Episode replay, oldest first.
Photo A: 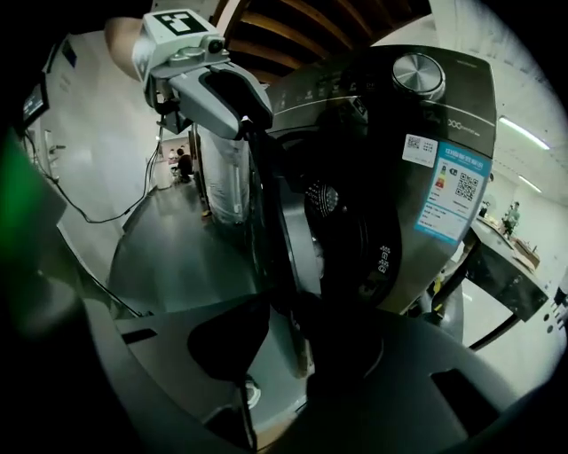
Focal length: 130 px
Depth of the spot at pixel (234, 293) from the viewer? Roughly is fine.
66 centimeters.
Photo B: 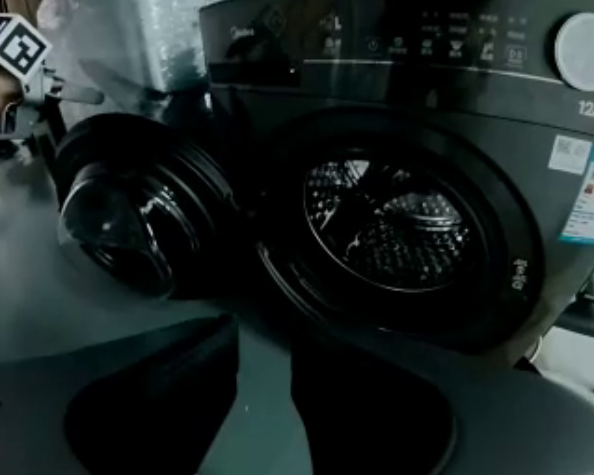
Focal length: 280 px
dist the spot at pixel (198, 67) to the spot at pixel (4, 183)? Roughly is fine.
254 centimeters.
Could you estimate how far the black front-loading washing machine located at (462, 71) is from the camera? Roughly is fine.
22 centimeters.
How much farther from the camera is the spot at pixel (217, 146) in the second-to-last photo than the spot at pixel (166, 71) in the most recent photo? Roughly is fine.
11 centimeters.
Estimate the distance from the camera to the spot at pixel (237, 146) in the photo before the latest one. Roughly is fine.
66 centimeters.
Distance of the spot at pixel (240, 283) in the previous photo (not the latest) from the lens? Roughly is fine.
72 centimeters.
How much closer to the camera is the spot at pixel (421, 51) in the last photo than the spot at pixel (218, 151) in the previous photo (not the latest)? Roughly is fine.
49 centimeters.
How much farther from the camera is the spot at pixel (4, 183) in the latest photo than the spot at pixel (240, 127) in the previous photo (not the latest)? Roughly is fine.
159 centimeters.
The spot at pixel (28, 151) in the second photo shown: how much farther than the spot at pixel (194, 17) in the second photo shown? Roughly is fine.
164 centimeters.
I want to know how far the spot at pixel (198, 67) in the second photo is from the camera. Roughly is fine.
65 centimeters.
